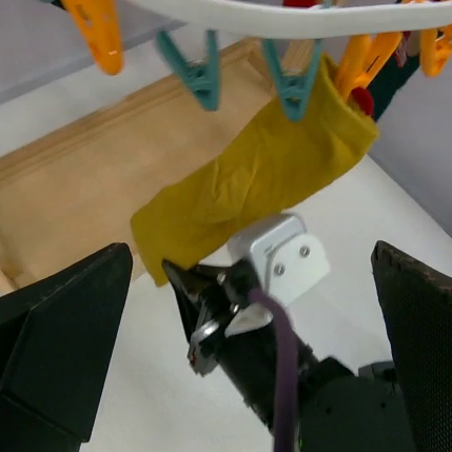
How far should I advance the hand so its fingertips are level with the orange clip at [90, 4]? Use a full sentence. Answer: The gripper's remaining advance to be level with the orange clip at [90, 4] is 0.128 metres.
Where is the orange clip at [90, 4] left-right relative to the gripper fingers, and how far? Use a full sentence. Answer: Compared with the fingertips, the orange clip at [90, 4] sits off to the side by 0.081 metres left.
